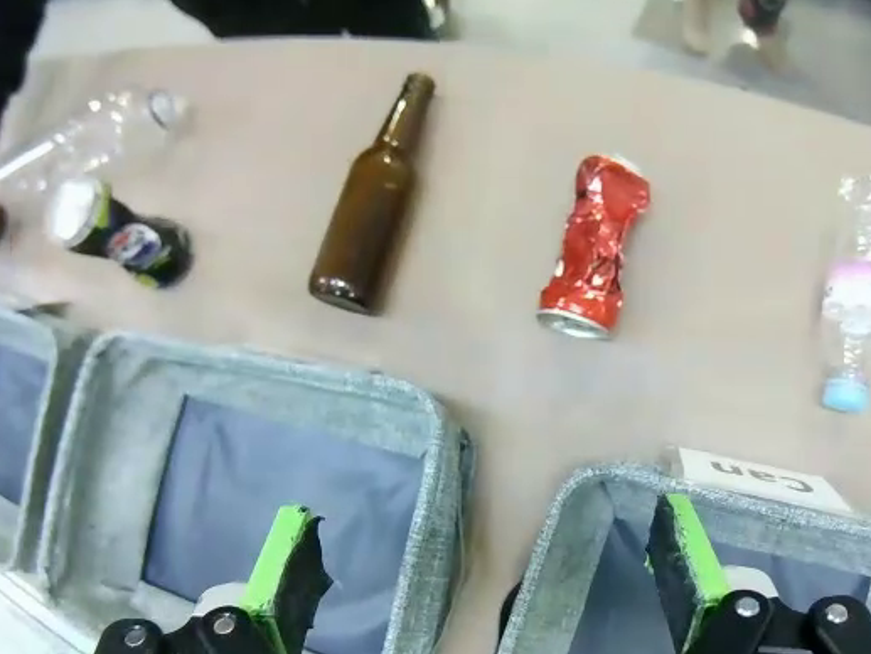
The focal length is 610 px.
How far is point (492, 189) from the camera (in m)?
0.46
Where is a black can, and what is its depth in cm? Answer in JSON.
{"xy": [120, 231], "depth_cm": 42.0}
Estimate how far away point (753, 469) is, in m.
0.37
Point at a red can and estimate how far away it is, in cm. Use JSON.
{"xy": [595, 246], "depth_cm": 39.3}
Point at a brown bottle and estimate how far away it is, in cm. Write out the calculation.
Pixel: (371, 208)
Edge pixels: (345, 181), (411, 199)
Span in pixels = sqrt((411 - 345)^2 + (199 - 181)^2) = 68 px
Actual span: about 5.2 cm
Depth = focal length * actual span / span in pixels = 610 * 5.2 / 68 = 46.6 cm
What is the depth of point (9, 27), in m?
0.46
